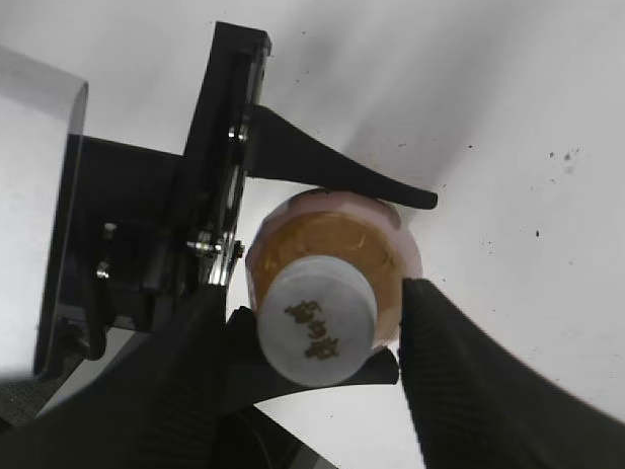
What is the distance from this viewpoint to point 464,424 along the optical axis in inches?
3.06

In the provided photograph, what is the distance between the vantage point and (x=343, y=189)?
16.4cm

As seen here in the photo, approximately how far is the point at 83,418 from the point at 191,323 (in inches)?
1.15

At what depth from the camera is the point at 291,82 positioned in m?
0.322

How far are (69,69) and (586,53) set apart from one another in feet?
1.092

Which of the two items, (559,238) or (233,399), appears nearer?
(233,399)

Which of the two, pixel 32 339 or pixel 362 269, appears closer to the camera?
pixel 32 339

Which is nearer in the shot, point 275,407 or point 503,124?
point 503,124

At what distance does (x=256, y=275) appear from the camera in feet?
0.496

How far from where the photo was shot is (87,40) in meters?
0.334

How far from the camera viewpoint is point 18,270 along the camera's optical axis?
9.8cm

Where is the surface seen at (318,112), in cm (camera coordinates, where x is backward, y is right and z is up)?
(-32.2, 0.4, 8.0)

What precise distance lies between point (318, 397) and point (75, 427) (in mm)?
298

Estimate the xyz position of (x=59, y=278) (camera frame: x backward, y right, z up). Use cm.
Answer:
(-11.0, -5.5, -0.9)

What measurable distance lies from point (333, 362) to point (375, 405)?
25.6 centimetres

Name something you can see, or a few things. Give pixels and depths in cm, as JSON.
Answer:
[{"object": "cap", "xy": [317, 321], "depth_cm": 10.7}]

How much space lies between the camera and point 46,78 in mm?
98

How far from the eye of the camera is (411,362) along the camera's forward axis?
0.357 feet
